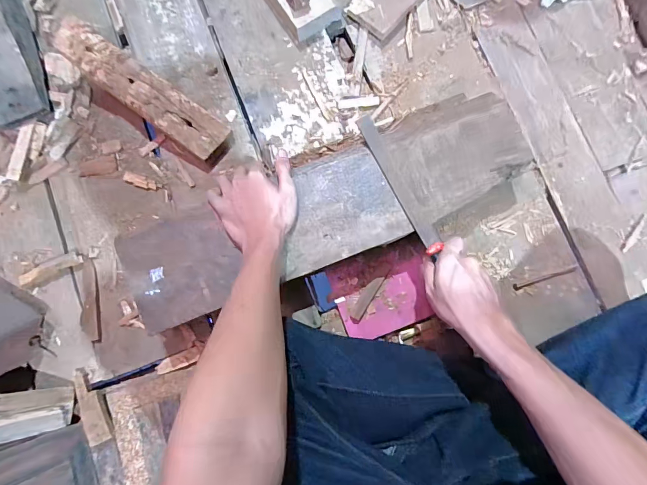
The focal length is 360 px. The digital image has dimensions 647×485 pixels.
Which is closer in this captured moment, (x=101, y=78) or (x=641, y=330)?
(x=641, y=330)

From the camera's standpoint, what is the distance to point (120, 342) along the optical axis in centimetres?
57.0

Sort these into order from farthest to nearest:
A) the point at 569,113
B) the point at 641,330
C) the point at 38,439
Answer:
the point at 569,113, the point at 38,439, the point at 641,330

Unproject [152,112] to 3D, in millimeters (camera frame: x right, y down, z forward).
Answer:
(-260, -198, 549)

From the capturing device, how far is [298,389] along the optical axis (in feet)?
1.209

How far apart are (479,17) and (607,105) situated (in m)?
0.250

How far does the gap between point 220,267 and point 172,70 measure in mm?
371

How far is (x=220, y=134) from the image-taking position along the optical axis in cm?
56.7

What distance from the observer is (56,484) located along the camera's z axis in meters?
0.509

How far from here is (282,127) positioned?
590mm

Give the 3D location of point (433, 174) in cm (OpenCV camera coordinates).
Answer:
(14.9, -9.2, 48.8)

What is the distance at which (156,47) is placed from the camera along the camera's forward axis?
62.2 cm

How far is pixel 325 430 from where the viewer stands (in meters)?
0.369

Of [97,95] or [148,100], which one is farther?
[97,95]

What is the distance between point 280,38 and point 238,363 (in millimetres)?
554

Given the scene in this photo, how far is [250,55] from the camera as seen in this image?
61.3 cm

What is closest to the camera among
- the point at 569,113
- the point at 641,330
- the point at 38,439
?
the point at 641,330

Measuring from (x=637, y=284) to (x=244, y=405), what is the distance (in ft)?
2.000

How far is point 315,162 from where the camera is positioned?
0.495m

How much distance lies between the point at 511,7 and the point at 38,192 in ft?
2.768

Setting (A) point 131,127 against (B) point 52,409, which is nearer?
(B) point 52,409

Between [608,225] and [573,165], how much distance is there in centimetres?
10.5

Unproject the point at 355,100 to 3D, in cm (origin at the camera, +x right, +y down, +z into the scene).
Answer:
(5.3, -23.4, 59.2)
